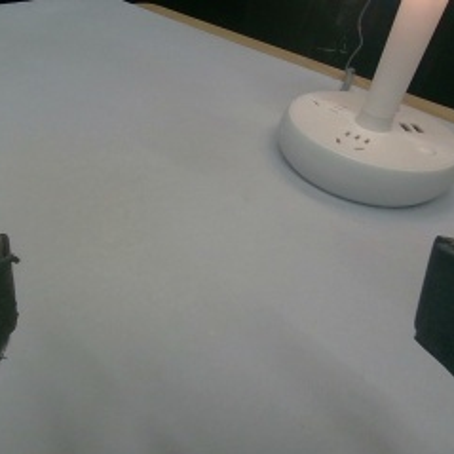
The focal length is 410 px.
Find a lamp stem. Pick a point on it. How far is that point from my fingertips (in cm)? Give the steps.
Where the fingertips would meet: at (204, 251), depth ≈ 11.2 cm
Lamp stem: at (392, 67), depth ≈ 24.7 cm
Ahead = object depth - fingertip depth = 24.7 - 11.2 = 13.5 cm
Right of the fingertips ≈ 12.3 cm
Down from the fingertips ≈ -10.3 cm
Straight-line distance = √(ahead² + right² + down²) = √(13.5² + 12.3² + (-10.3)²) = 21.0 cm
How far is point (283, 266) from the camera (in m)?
0.21
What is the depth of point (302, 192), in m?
0.26
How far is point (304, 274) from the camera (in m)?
0.21
